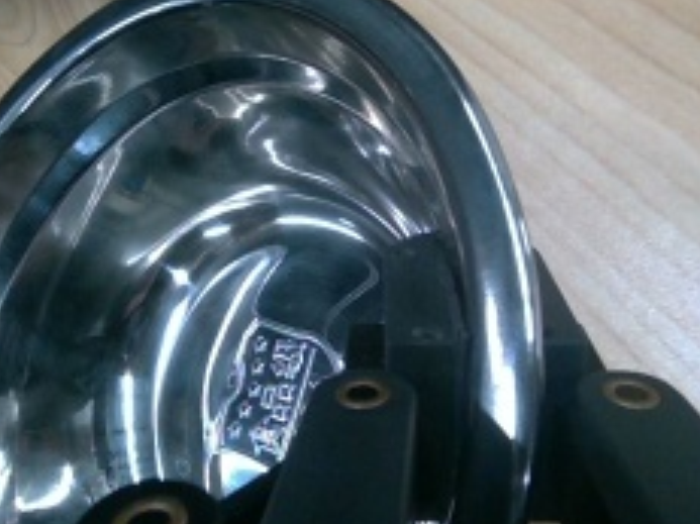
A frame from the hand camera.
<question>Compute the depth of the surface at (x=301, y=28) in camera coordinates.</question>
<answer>Approx. 4.6 inches.</answer>
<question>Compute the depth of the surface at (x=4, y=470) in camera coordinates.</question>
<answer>Approx. 6.2 inches.</answer>
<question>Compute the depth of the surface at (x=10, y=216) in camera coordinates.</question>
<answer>Approx. 6.6 inches.</answer>
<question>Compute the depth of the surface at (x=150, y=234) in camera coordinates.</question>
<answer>Approx. 6.8 inches.</answer>
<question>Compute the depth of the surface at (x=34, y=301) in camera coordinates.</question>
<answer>Approx. 6.7 inches.</answer>
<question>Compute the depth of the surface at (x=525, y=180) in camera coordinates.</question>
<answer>Approx. 5.7 inches.</answer>
